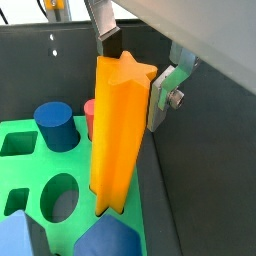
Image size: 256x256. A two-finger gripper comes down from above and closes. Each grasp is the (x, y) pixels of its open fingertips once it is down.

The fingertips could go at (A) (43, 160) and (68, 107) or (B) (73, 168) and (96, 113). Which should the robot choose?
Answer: A

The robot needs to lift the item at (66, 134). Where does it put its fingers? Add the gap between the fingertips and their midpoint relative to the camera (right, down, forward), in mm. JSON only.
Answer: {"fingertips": [[34, 135], [83, 127]], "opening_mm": 74, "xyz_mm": [-102, 4, 242]}

